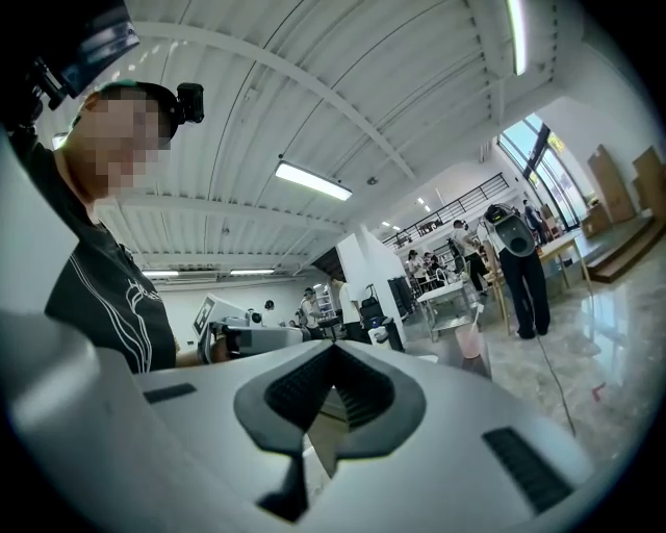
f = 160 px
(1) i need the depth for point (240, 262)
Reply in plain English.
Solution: Point (240, 262) sits about 3.29 m away.
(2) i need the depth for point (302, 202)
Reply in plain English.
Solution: Point (302, 202) sits about 2.34 m away.
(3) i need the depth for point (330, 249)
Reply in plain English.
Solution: Point (330, 249) sits about 4.11 m away.
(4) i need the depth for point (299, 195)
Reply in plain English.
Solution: Point (299, 195) sits about 2.17 m away.
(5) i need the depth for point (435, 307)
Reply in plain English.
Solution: Point (435, 307) sits about 2.30 m away.
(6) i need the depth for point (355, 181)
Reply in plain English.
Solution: Point (355, 181) sits about 2.22 m away.
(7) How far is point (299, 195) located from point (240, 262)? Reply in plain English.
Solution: Approximately 2.20 m.
